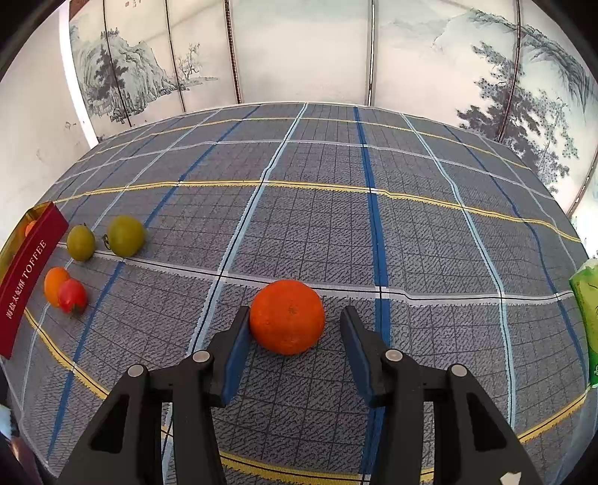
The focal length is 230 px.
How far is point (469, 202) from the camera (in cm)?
19.4
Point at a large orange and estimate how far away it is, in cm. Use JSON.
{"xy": [287, 310], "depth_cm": 10.0}
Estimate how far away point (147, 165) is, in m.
0.284
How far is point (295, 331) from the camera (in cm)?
9.8
